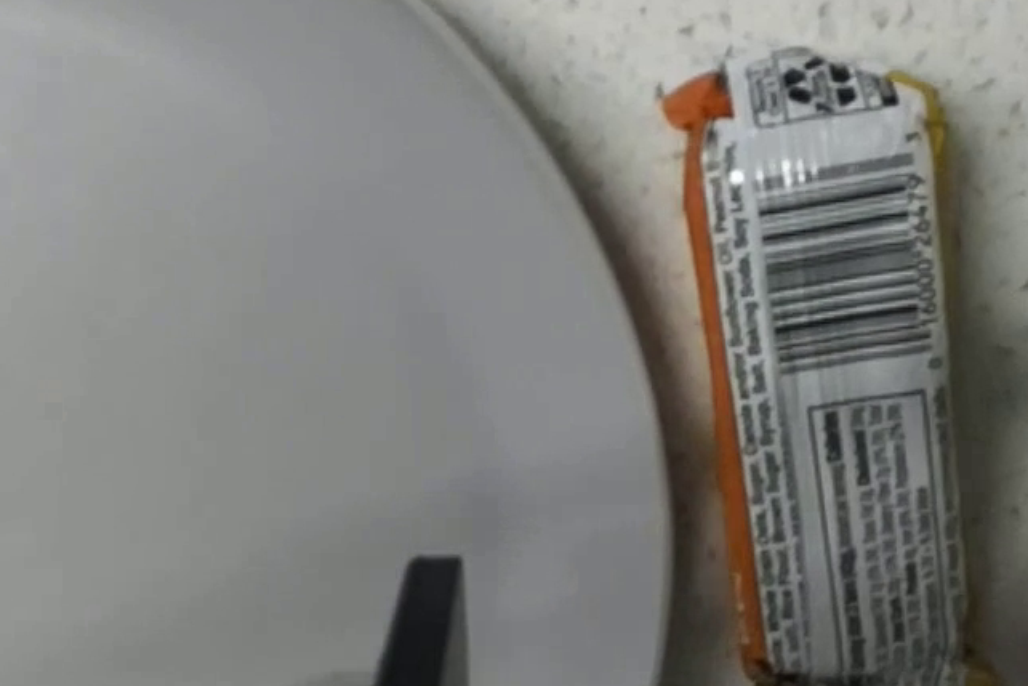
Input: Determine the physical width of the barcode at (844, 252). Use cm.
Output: Around 2.6 centimetres.
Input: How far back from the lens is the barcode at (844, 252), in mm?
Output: Around 186 millimetres.
